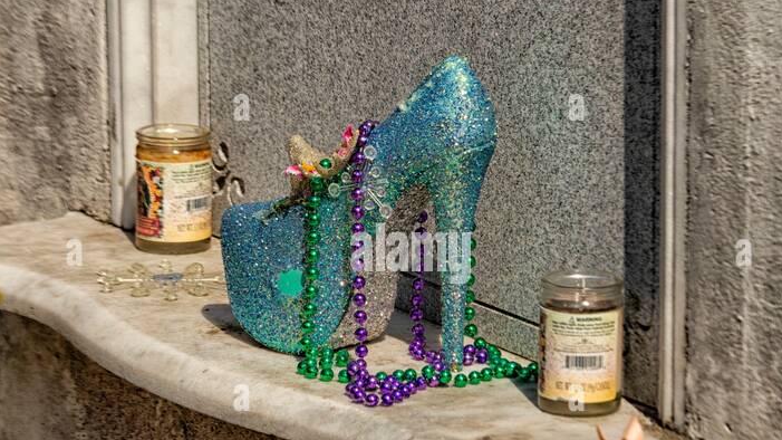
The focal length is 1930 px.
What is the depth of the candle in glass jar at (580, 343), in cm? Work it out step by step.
Edges: (583, 271), (578, 416)
Real span ≈ 19.0 cm
Span in pixels = √((583 − 578)² + (416 − 271)²) = 145 px
Distance = focal length × real span / span in pixels = 1930 × 19.0 / 145 = 252.9 cm
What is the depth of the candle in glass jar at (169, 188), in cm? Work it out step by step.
Edges: (174, 124), (173, 253)
Real span ≈ 23.4 cm
Span in pixels = √((174 − 173)² + (253 − 124)²) = 129 px
Distance = focal length × real span / span in pixels = 1930 × 23.4 / 129 = 350.1 cm
